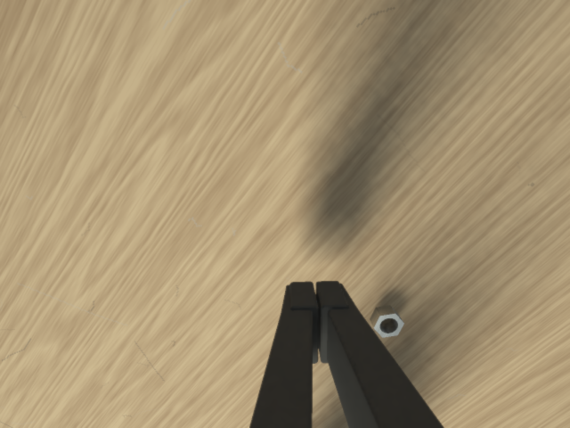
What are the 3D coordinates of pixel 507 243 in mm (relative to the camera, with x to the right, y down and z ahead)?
(103, 14, 116)

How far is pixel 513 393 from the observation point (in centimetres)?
14.0

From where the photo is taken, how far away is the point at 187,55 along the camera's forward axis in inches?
3.82

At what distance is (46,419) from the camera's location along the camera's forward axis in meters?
0.152

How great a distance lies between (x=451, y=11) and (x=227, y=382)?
20.1 centimetres

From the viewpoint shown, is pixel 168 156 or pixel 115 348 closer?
pixel 168 156

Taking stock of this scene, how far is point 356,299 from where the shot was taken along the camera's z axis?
0.412 ft

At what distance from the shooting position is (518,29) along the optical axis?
0.093m

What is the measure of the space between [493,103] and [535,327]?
0.116 metres

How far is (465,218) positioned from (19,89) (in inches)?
7.78

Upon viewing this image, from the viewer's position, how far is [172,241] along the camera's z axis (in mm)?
119

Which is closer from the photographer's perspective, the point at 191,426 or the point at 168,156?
the point at 168,156

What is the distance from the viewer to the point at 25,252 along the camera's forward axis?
12.2 centimetres

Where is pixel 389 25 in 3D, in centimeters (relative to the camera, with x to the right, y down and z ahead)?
(3.9, -7.0, 9.3)

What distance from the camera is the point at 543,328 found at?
0.421 ft

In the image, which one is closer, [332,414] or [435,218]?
[435,218]

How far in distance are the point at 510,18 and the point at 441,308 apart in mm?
125
